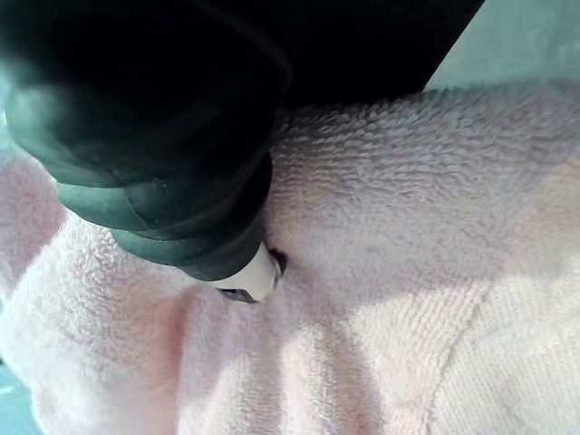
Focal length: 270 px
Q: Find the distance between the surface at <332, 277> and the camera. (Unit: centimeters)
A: 9.9 centimeters
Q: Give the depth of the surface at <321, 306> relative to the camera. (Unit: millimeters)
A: 102 millimeters
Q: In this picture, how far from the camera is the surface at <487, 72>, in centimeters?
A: 8.8 centimeters
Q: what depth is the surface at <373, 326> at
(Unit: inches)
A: 3.9 inches
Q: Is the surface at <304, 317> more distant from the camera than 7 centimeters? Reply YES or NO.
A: YES
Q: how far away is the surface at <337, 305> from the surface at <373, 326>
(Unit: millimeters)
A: 15 millimeters
